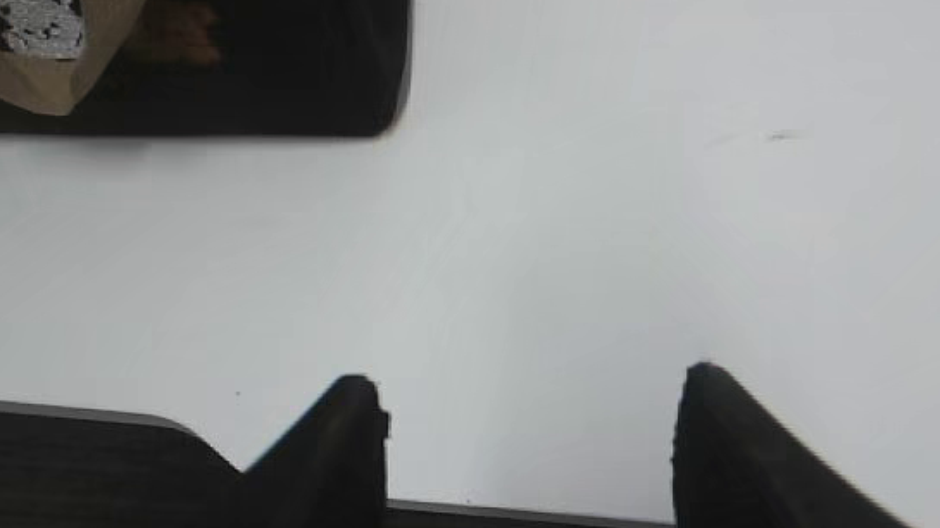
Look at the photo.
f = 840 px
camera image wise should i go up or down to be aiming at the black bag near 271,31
Up.
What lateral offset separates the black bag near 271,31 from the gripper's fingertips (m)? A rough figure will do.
Left: 0.10 meters.
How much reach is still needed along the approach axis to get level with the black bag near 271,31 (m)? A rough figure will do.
0.24 meters.
